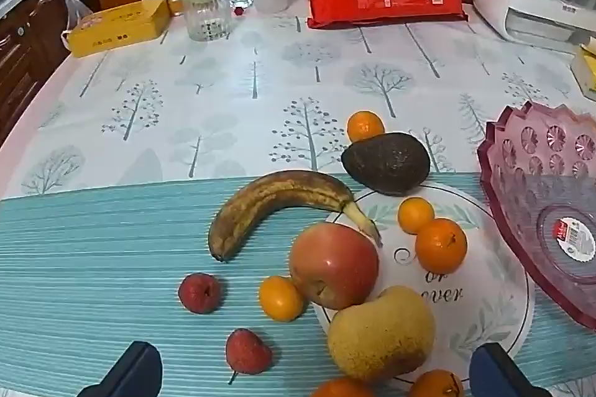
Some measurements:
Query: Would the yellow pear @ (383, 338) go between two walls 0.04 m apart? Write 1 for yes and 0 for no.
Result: 0
